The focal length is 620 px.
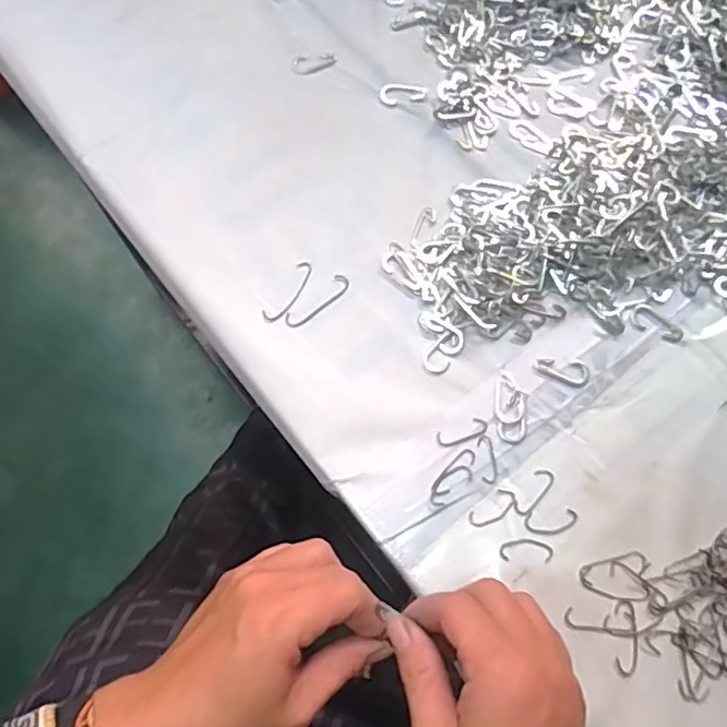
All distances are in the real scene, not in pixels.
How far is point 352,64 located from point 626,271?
27.7 cm

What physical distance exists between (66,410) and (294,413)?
1002mm

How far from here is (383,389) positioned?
1.363 ft

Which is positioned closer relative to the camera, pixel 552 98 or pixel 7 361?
pixel 552 98

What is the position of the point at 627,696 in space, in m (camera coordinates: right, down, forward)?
(0.150, 0.189, 0.351)

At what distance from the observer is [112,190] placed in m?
0.47

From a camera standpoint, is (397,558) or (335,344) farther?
(335,344)

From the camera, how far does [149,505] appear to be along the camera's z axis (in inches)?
46.01

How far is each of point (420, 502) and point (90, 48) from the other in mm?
461

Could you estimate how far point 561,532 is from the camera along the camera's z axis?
380 mm

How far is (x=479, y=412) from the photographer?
1.332 feet

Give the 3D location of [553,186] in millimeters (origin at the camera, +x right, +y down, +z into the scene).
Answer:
(141, -132, 459)

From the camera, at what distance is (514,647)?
243mm

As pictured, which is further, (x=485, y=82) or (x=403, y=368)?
(x=485, y=82)

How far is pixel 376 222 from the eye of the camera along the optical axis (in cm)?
46.0

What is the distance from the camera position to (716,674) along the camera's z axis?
35.4 centimetres

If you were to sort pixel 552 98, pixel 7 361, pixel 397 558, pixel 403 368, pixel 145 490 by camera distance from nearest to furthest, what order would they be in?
1. pixel 397 558
2. pixel 403 368
3. pixel 552 98
4. pixel 145 490
5. pixel 7 361

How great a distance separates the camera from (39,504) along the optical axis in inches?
46.29

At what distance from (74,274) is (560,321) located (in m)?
1.22

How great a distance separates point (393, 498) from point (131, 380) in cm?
99.3

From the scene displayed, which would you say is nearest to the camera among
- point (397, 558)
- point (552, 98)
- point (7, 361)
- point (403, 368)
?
point (397, 558)

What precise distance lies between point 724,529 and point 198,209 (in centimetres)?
41.5

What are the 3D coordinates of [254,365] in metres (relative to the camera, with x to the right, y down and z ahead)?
(-0.074, 0.001, 0.419)
